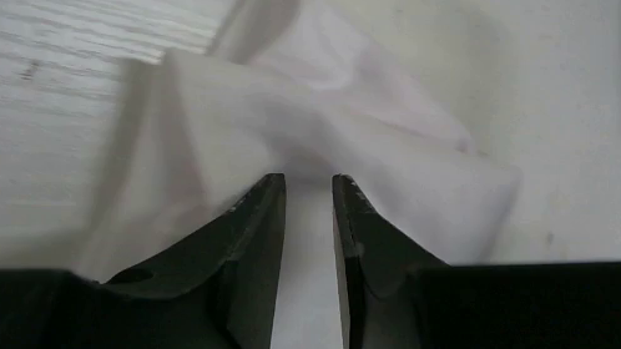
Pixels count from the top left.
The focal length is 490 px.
(1) Current distance from fingertips to the cloth at [296, 96]? A rough figure will do.
Solution: around 3 cm
